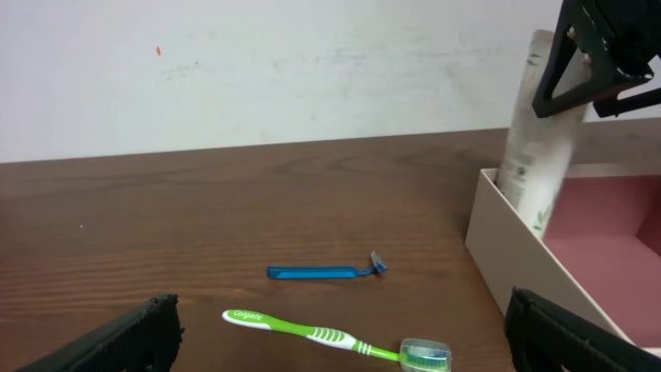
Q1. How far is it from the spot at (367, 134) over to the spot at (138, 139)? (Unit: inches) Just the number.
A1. 15.5

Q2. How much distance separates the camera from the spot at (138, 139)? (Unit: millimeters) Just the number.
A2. 584

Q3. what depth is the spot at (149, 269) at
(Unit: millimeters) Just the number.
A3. 354

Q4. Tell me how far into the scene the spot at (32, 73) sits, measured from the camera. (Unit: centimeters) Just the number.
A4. 51.5

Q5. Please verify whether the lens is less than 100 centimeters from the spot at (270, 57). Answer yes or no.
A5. yes

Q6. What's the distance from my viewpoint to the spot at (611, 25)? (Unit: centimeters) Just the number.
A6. 17.7

